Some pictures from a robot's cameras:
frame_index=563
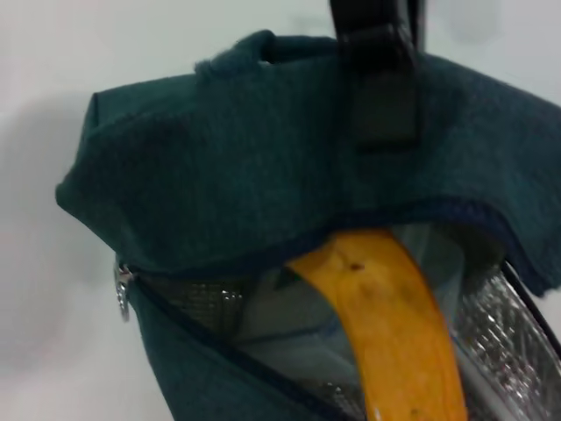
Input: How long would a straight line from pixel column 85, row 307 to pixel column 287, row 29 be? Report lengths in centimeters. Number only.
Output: 26.3
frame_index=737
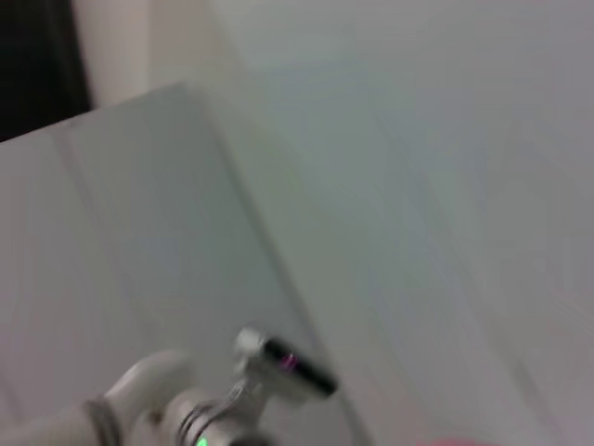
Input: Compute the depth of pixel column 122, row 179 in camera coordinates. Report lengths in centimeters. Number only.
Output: 135.8
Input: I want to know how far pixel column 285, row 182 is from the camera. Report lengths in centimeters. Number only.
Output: 112.3
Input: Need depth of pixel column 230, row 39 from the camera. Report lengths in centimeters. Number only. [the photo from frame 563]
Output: 42.3
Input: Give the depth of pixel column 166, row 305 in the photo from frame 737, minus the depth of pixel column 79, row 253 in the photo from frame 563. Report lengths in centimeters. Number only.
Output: 98.3
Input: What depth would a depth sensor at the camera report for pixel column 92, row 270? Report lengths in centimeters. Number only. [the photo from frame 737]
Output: 132.2
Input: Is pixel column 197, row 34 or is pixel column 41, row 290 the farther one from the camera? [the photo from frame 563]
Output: pixel column 197, row 34
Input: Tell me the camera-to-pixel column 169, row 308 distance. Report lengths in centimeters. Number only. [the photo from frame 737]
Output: 132.8
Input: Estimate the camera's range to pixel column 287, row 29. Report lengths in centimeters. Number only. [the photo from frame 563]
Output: 43.4
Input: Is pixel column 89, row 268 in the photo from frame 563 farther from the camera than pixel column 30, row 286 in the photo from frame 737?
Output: Nope
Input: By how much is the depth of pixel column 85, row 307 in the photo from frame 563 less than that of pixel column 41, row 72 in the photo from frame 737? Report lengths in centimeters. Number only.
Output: 316.3
